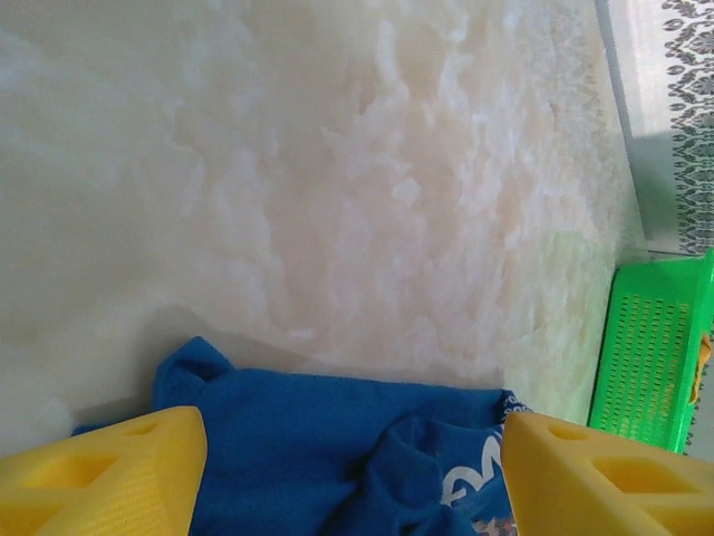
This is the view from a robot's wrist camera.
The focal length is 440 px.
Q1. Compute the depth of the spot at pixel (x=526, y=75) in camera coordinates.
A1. 28.6 cm

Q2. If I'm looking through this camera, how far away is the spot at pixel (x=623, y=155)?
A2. 50.7 cm

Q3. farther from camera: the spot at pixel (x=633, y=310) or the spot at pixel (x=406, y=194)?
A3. the spot at pixel (x=633, y=310)

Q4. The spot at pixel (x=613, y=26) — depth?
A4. 40.4 cm

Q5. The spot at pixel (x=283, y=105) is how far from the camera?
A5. 15.0 cm

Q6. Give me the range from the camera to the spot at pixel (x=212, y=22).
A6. 12.7 cm

